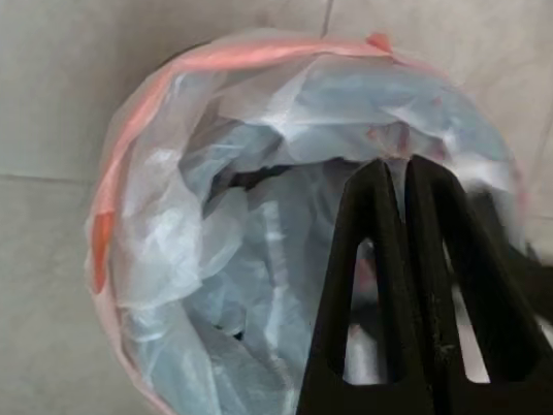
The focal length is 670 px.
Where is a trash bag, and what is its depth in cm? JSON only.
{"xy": [254, 122], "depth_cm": 32.9}
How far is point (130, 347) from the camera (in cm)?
34.5
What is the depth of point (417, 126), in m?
0.37
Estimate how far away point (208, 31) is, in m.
0.59
